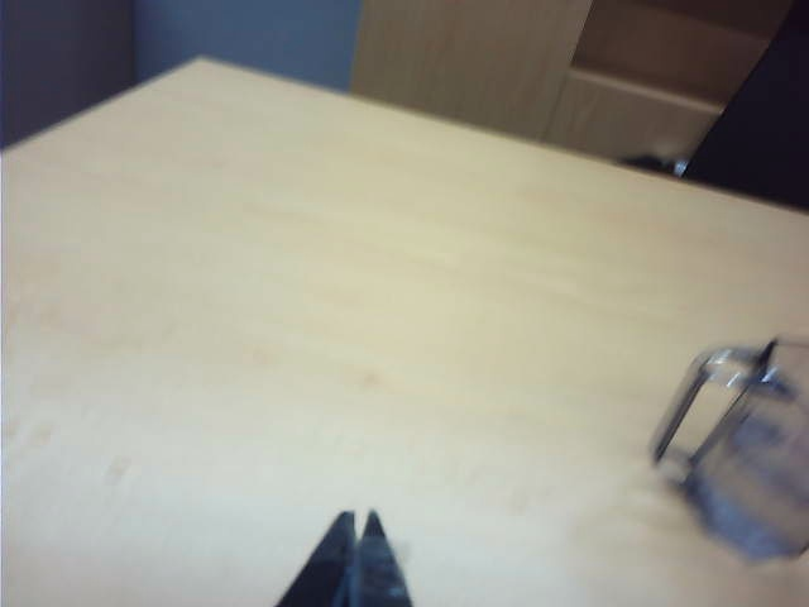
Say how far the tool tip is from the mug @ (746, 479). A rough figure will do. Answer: 27 cm.
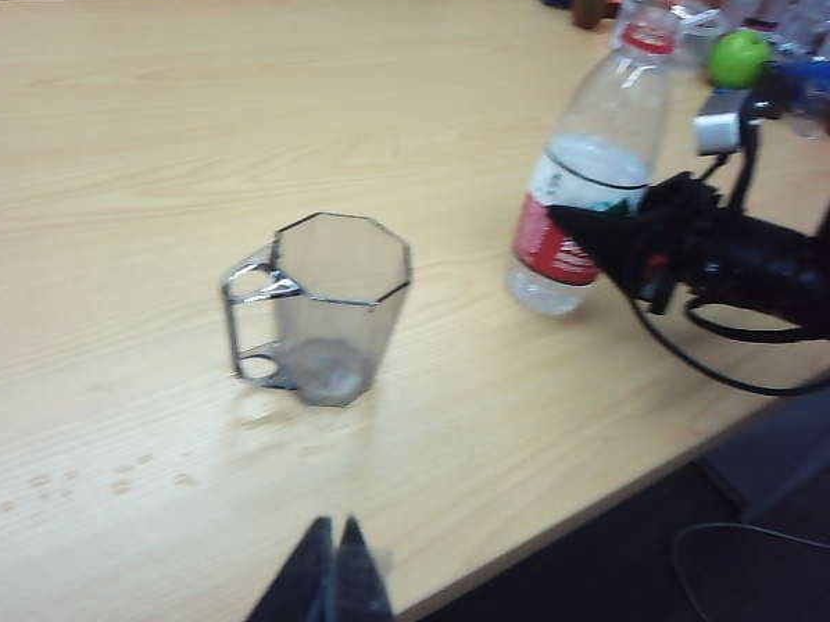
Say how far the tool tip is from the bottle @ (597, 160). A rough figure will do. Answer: 36 cm.
